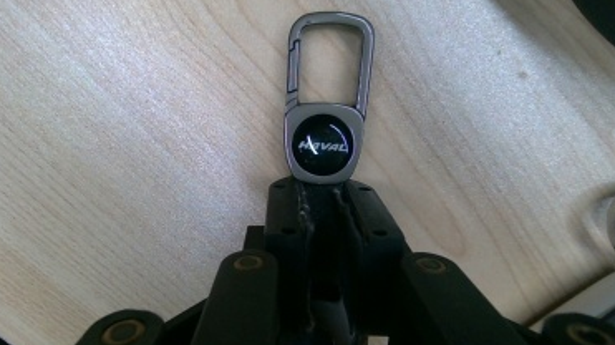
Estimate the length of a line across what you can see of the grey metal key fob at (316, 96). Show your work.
Real size ≈ 2.2 cm
Endpoints: (287, 94), (366, 101)
Apparent size = √((366 - 287)² + (101 - 94)²) = 79 px
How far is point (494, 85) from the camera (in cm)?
9.7
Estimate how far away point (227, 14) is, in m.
0.09
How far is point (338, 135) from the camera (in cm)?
8.0
